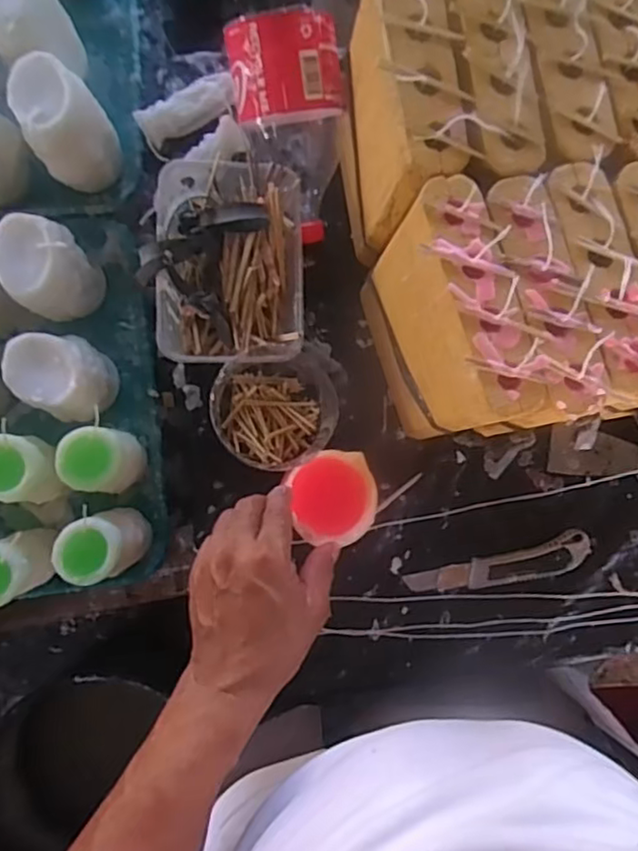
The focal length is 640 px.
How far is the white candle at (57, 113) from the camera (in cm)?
57.7
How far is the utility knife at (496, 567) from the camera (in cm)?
60.9
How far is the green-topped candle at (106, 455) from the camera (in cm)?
57.0
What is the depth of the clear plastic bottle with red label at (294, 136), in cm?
58.2
